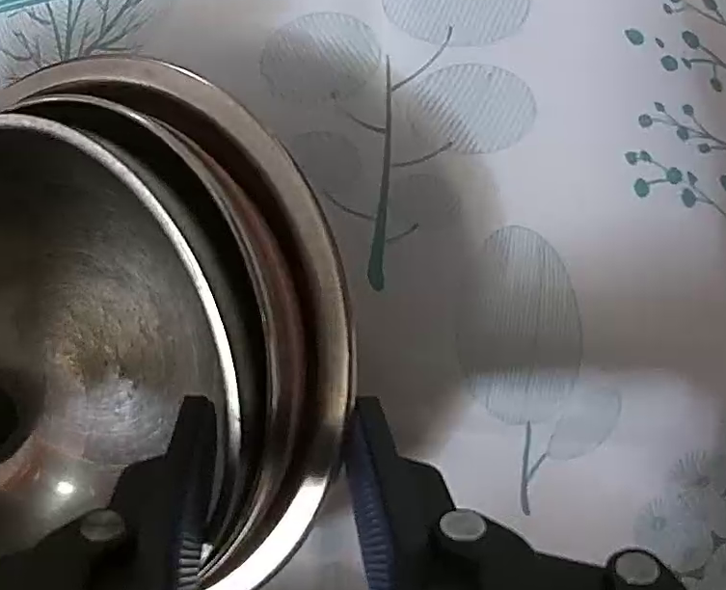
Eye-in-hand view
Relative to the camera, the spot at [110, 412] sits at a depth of 13 cm.
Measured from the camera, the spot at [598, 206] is 15 cm away.
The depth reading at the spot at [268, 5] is 17 cm.
